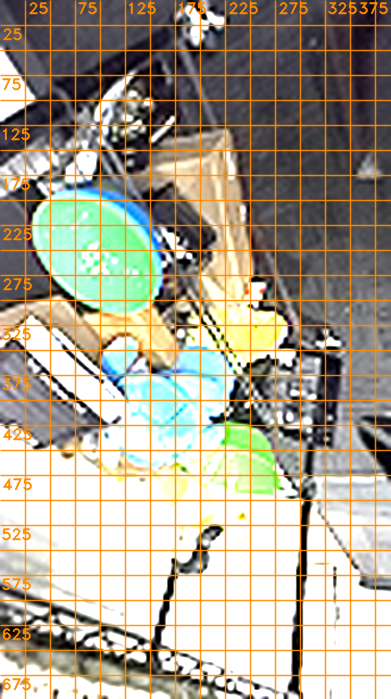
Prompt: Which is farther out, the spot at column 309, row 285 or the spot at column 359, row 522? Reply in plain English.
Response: Depth comparison of the spot at column 309, row 285 and the spot at column 359, row 522: the farther is the spot at column 359, row 522.

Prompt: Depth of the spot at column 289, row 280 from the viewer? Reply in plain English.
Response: From the viewpoint of this photo, the spot at column 289, row 280 is 114.2 cm away.

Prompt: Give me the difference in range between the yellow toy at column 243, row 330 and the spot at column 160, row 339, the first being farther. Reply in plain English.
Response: The front-to-back separation from the spot at column 160, row 339 back to the yellow toy at column 243, row 330 is 33.2 cm.

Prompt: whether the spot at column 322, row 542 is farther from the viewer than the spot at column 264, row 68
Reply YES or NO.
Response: YES

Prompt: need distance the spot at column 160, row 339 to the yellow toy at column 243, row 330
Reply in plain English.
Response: The Euclidean distance from the spot at column 160, row 339 to the yellow toy at column 243, row 330 measures 37.6 cm.

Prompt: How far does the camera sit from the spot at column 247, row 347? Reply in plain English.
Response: The estimated depth of the spot at column 247, row 347 from the camera is 92.2 cm.

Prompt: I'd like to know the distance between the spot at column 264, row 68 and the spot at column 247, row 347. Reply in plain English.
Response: The straight-line distance between the spot at column 264, row 68 and the spot at column 247, row 347 is 61.1 cm.

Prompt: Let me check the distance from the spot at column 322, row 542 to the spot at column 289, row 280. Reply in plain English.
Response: As the crow flies, the spot at column 322, row 542 to the spot at column 289, row 280 is 220.2 cm.

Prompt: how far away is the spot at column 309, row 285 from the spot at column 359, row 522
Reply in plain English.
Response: The real-world distance between the spot at column 359, row 522 and the spot at column 309, row 285 is approximately 174.4 cm.

